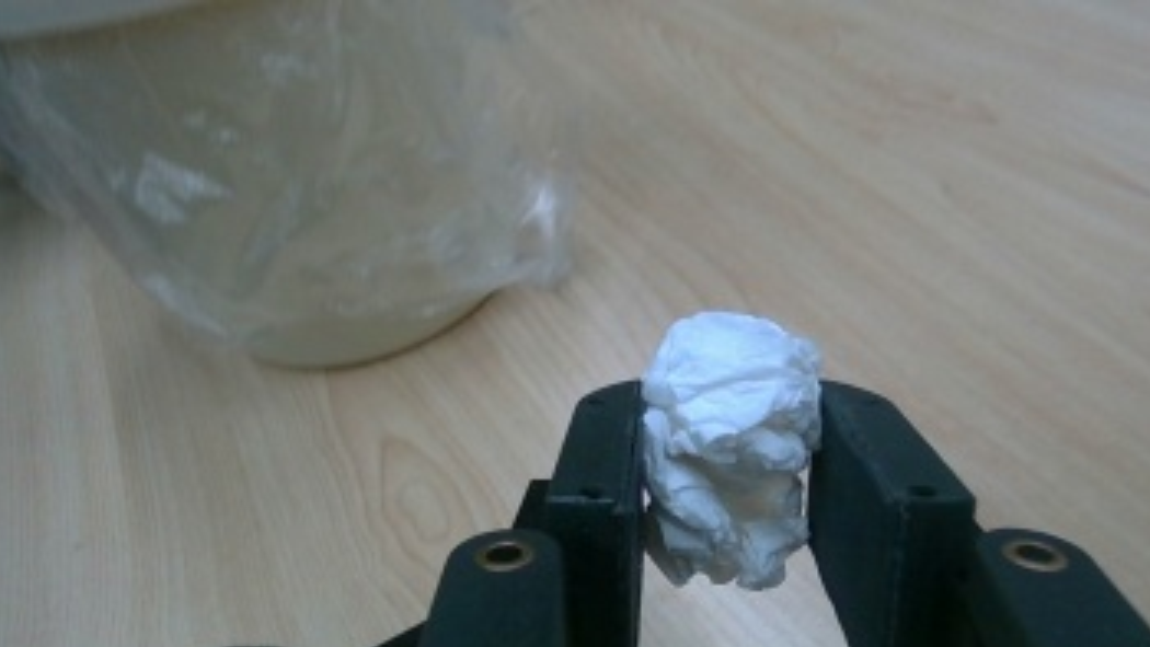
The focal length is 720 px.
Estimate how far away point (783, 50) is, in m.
0.369
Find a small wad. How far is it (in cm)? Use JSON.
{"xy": [731, 448], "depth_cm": 9.0}
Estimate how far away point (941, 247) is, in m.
0.263
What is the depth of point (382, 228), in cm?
21.7
